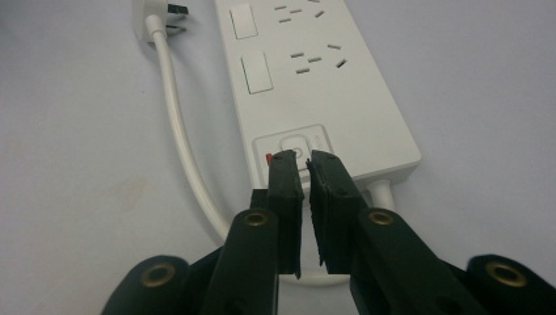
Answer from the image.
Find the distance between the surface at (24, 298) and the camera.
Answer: 0.143 m
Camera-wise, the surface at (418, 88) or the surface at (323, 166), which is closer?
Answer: the surface at (323, 166)
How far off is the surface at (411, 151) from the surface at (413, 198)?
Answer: 0.030 m
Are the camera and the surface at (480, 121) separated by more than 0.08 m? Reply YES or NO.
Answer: YES
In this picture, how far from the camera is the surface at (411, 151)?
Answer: 0.140 m
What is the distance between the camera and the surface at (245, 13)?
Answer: 0.187 m
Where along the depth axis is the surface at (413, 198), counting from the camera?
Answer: 0.154 m
